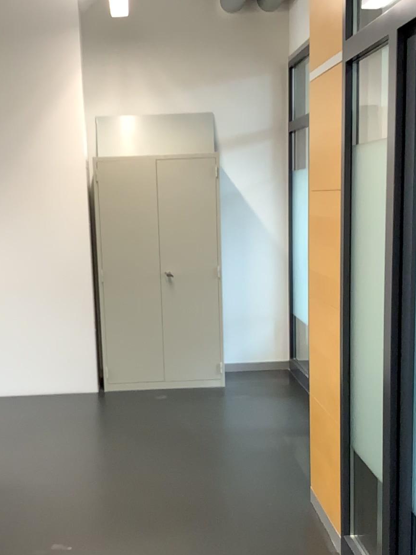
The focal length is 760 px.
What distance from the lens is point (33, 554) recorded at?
131 inches

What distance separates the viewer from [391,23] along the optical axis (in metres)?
2.41

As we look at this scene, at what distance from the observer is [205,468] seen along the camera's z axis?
4428mm

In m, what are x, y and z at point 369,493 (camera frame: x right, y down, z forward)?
(0.64, 0.85, 3.02)

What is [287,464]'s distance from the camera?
14.7ft

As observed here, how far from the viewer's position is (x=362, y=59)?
3047 millimetres

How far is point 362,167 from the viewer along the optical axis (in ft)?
10.1

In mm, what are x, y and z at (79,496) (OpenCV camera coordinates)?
(-685, 1173, 4000)

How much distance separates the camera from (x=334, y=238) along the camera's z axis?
3255 mm

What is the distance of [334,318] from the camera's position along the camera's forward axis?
3.33m

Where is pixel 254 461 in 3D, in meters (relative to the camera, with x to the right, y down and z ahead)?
(0.28, 1.10, 4.55)

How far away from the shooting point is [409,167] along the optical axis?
243 centimetres
